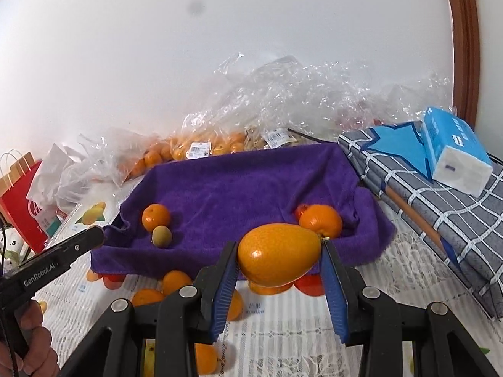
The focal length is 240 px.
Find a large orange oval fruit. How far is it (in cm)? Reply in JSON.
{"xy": [275, 254], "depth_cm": 10.3}
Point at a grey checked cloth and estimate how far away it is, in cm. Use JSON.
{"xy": [468, 228], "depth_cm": 18.0}
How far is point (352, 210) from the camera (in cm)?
25.8
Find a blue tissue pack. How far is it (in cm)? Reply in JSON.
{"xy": [460, 163], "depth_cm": 23.2}
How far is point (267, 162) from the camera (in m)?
0.373
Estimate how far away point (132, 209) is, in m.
0.305
